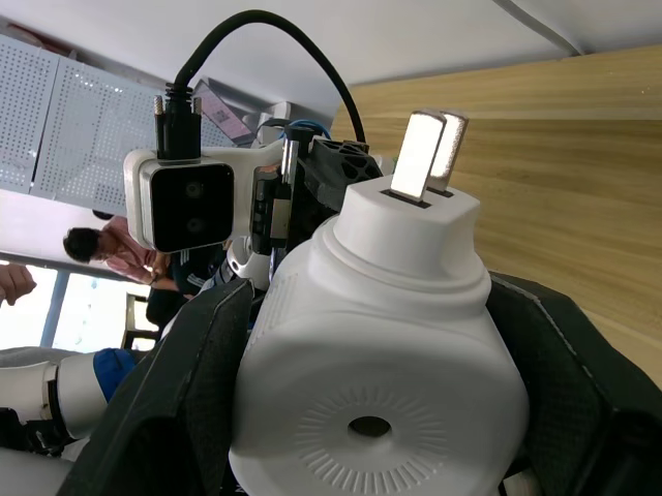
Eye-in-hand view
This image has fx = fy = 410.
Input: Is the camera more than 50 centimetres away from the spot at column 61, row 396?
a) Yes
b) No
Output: b) No
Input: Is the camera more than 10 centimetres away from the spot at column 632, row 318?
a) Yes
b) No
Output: a) Yes
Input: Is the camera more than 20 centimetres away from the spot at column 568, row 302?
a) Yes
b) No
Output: b) No
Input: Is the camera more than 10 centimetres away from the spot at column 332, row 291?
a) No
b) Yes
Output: a) No
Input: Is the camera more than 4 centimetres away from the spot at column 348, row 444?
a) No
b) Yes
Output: b) Yes
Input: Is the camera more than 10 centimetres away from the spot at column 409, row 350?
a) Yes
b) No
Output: b) No
